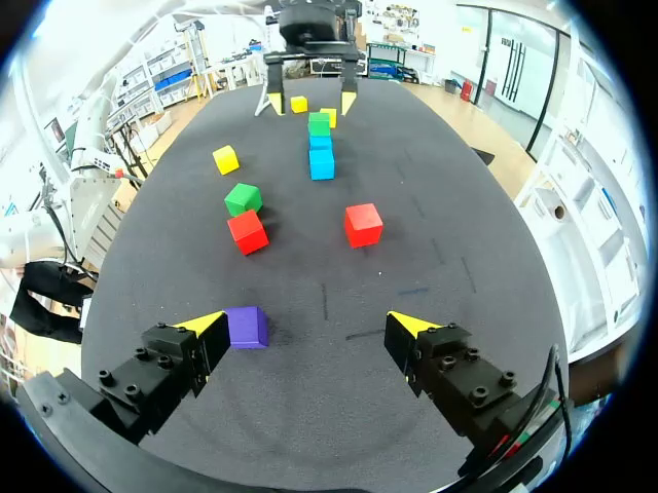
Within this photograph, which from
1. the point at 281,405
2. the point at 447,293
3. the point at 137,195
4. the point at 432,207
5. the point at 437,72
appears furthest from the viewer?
the point at 437,72

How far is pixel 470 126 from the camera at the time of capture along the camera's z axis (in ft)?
6.68

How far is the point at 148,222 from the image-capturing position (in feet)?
0.85

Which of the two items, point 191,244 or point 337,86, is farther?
point 337,86

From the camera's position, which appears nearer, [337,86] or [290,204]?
[290,204]

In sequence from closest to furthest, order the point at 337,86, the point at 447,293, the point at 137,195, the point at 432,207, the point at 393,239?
1. the point at 447,293
2. the point at 393,239
3. the point at 432,207
4. the point at 137,195
5. the point at 337,86

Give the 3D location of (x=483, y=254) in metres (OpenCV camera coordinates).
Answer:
(0.206, 0.019, 0.206)

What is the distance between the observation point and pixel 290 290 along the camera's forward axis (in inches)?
7.79

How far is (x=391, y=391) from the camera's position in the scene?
13.9cm

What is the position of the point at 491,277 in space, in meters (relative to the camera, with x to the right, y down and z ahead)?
(0.207, 0.045, 0.188)

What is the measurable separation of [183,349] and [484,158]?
1.09 m

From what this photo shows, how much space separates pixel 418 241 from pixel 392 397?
0.16m

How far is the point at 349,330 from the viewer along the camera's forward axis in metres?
0.17

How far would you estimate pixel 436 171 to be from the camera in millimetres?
294

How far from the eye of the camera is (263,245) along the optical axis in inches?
8.76

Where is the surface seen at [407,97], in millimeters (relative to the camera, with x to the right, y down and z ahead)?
(278, -425, 504)

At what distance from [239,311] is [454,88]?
16.650 feet

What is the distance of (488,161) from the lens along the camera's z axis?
70.4cm

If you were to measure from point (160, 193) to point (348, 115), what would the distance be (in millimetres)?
398

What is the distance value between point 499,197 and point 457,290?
0.22m

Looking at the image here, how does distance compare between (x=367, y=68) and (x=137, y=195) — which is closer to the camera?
(x=137, y=195)

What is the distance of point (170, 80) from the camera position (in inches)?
104.82

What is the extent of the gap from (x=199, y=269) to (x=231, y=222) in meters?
0.07
